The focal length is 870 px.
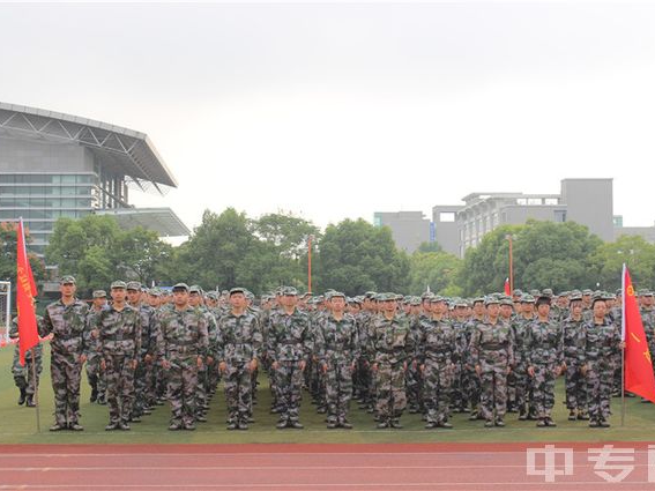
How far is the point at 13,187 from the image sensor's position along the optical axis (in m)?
70.3

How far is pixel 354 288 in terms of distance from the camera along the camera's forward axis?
6173 centimetres

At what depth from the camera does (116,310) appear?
11003 mm

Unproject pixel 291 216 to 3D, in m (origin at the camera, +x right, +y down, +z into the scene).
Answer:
(-2.40, -1.94, 58.06)

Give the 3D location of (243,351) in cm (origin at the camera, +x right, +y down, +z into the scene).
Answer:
(-109, 137, 1114)

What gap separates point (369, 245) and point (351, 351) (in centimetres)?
5095

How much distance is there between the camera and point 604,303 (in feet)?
39.0

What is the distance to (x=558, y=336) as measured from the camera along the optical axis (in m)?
12.0

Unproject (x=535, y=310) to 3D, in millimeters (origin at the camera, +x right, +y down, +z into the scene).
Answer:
(2923, 910, 12230)

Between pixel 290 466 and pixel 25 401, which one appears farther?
pixel 25 401

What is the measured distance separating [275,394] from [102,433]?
329cm

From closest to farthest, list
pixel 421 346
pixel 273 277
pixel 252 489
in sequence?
1. pixel 252 489
2. pixel 421 346
3. pixel 273 277

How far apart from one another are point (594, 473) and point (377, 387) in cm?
353

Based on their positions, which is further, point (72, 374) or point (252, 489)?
point (72, 374)

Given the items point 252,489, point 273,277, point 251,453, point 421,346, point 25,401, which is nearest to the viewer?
point 252,489

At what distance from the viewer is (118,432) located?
11.1 meters

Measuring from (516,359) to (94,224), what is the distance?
46576mm

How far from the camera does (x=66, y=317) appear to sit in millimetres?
10977

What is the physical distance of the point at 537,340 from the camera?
1185 cm

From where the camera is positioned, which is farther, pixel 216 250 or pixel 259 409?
pixel 216 250

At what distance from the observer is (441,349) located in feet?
38.6

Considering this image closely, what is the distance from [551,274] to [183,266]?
79.3 feet

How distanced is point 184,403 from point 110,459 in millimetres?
2116
